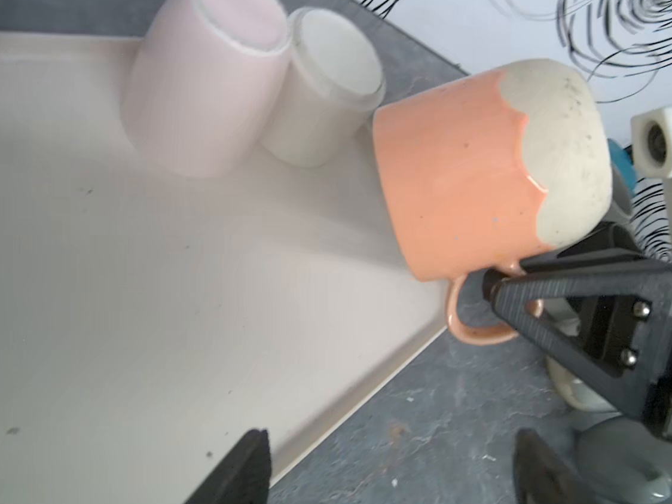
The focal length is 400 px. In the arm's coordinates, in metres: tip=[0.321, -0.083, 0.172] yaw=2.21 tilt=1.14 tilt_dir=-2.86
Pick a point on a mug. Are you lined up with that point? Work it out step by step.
Mug: at (493, 159)
Spot straight below the gripper: (188, 470)
Offset right in the picture ≈ 0.049 m
Offset up in the picture ≈ 0.101 m
Picture right, in the arm's axes = (cos(yaw), sin(yaw)) = (cos(2.21), sin(2.21)) = (-0.597, 0.803)
Picture up, in the arm's axes = (-sin(yaw), cos(yaw)) = (-0.803, -0.597)
Move = offset right · picture right + offset up · picture up = 0.049 · (-0.597, 0.803) + 0.101 · (-0.803, -0.597) = (-0.110, -0.021) m
Goal = tip + move = (0.321, -0.083) + (-0.110, -0.021) = (0.211, -0.104) m
Distance to move = √((-0.110)² + (-0.021)²) = 0.112 m
Lined up (within 0.02 m)? 0.112 ≥ 0.02, so no
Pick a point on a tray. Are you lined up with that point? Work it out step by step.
Tray: at (79, 311)
Spot straight below the gripper: (188, 470)
Offset right in the picture ≈ -0.068 m
Offset up in the picture ≈ 0.064 m
Picture right, in the arm's axes = (cos(yaw), sin(yaw)) = (cos(2.21), sin(2.21)) = (-0.597, 0.803)
Picture up, in the arm's axes = (-sin(yaw), cos(yaw)) = (-0.803, -0.597)
Move = offset right · picture right + offset up · picture up = -0.068 · (-0.597, 0.803) + 0.064 · (-0.803, -0.597) = (-0.011, -0.093) m
Goal = tip + move = (0.321, -0.083) + (-0.011, -0.093) = (0.310, -0.176) m
Distance to move = √((-0.011)² + (-0.093)²) = 0.094 m
Lined up (within 0.02 m)? 0.094 ≥ 0.02, so no
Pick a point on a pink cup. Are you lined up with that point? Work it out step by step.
Pink cup: at (210, 65)
Spot straight below the gripper: (188, 470)
Offset right in the picture ≈ -0.053 m, after correcting for the viewing angle (in raw pixels, the point is right of the landing spot)
Offset up in the picture ≈ 0.163 m
Picture right, in the arm's axes = (cos(yaw), sin(yaw)) = (cos(2.21), sin(2.21)) = (-0.597, 0.803)
Picture up, in the arm's axes = (-sin(yaw), cos(yaw)) = (-0.803, -0.597)
Move = offset right · picture right + offset up · picture up = -0.053 · (-0.597, 0.803) + 0.163 · (-0.803, -0.597) = (-0.099, -0.140) m
Goal = tip + move = (0.321, -0.083) + (-0.099, -0.140) = (0.222, -0.223) m
Distance to move = √((-0.099)² + (-0.140)²) = 0.171 m
Lined up (within 0.02 m)? 0.171 ≥ 0.02, so no
